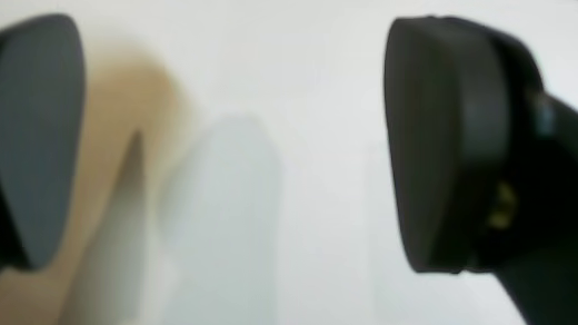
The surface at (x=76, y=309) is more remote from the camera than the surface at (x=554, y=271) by 7.7 cm.
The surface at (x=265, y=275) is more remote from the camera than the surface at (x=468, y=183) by 8.4 cm.
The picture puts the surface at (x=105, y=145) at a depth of 16.1 cm.
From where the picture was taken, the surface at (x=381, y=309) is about 16.7 cm away.
